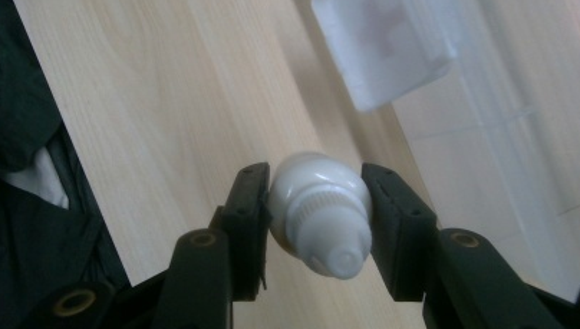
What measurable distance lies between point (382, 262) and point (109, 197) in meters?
0.199

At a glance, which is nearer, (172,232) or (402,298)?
(402,298)

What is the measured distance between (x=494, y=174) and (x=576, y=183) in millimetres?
61

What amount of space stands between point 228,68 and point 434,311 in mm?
193

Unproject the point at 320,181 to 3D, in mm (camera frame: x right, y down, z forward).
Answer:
(8, 5, 85)

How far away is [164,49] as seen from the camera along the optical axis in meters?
0.215

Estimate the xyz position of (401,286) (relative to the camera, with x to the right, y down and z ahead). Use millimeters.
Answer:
(28, 30, 77)

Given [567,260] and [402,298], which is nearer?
[402,298]

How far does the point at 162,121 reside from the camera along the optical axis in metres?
0.215

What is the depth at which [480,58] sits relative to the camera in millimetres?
224

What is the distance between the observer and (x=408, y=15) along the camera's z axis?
5.23 inches

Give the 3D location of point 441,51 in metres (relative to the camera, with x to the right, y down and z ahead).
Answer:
(0.059, -0.045, 0.123)

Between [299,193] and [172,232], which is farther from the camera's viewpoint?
[172,232]

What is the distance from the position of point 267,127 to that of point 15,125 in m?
0.256

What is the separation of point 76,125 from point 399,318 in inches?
10.50

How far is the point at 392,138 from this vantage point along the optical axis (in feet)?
0.730

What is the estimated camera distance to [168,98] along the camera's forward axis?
215 mm

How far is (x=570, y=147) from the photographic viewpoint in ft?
0.747

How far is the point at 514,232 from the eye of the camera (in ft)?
0.746

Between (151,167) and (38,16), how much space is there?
0.424 feet

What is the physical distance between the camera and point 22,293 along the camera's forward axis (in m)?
0.318
